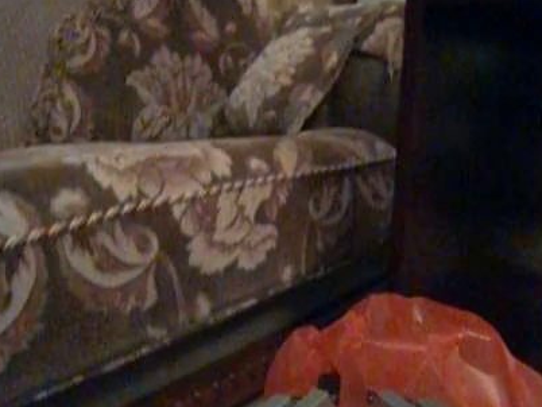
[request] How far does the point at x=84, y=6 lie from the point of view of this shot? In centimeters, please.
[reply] 127.9 cm
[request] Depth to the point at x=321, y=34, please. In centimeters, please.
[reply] 130.6 cm
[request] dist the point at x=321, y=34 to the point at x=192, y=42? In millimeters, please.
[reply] 398 mm
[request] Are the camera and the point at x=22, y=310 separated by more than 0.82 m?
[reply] no
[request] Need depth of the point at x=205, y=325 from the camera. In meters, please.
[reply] 0.744 m
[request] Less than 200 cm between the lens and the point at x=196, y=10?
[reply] yes
